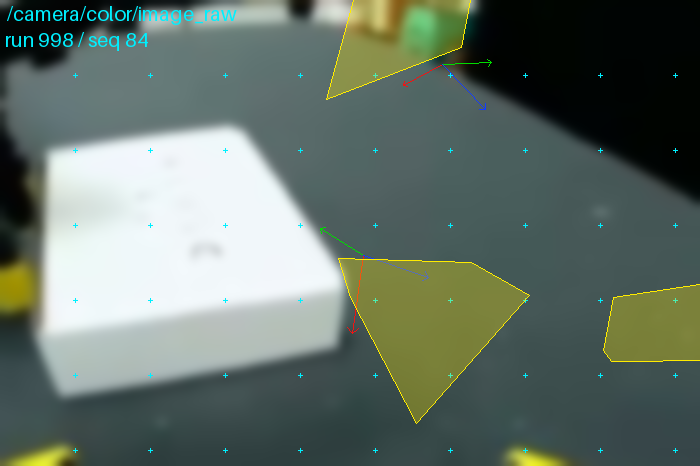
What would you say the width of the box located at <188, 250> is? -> Around 142 millimetres.
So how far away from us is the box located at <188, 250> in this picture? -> Around 301 millimetres.
